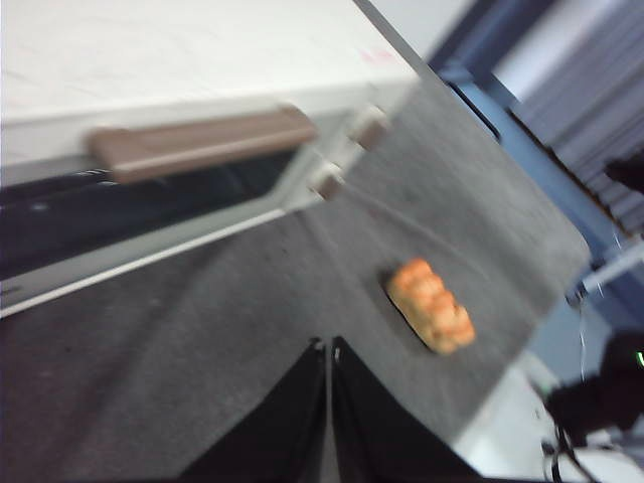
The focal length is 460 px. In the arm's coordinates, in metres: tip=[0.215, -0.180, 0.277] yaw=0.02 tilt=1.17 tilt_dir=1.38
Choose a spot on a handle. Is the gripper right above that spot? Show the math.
Handle: pixel (202, 144)
Going straight down, the gripper lands: below the picture
Offset right in the picture ≈ -0.048 m
Offset up in the picture ≈ 0.133 m
Picture right, in the arm's axes = (cos(yaw), sin(yaw)) = (cos(0.02), sin(0.02)) = (1.000, 0.020)
Picture up, in the arm's axes = (-sin(yaw), cos(yaw)) = (-0.020, 1.000)
Move = offset right × picture right + offset up × picture up = -0.048 × (1.000, 0.020) + 0.133 × (-0.020, 1.000) = (-0.051, 0.132) m
Goal = tip + move = (0.215, -0.180) + (-0.051, 0.132) = (0.164, -0.048) m
Length of the move = √((-0.051)² + 0.132²) = 0.142 m
Lined up (within 0.02 m)? 0.142 ≥ 0.02, so no
